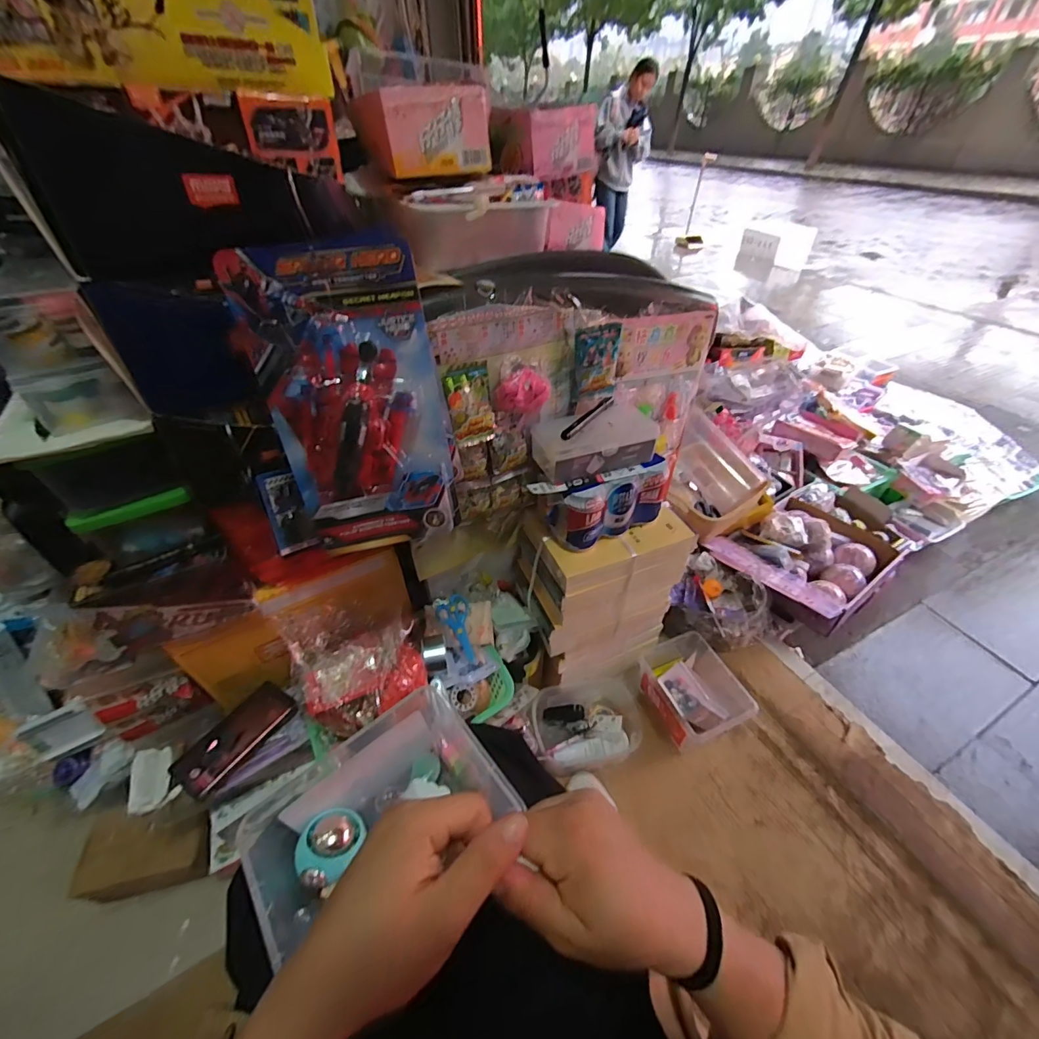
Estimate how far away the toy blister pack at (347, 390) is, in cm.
45.5
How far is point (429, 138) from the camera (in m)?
0.508
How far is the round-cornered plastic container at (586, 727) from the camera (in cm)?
89.1
